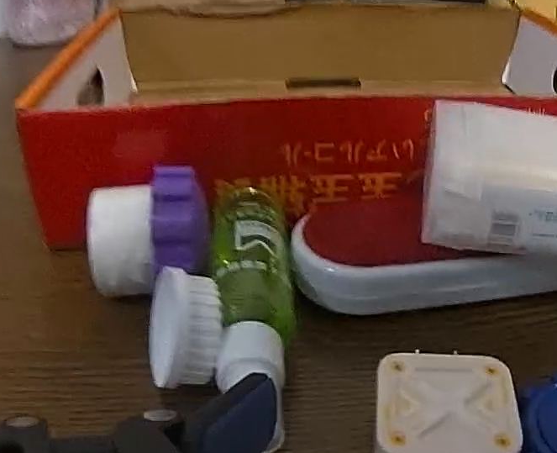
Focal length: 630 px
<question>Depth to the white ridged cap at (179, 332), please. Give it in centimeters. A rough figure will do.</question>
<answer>20 cm</answer>
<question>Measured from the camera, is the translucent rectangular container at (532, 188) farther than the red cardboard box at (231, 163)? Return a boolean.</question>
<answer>false</answer>
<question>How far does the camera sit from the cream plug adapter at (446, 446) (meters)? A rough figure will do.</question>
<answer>0.15 m</answer>
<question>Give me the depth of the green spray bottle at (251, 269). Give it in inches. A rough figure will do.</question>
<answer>9 in</answer>
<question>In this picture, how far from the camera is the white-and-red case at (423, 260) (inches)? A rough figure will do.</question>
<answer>9 in</answer>
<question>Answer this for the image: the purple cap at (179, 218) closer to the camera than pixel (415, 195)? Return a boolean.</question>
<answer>true</answer>
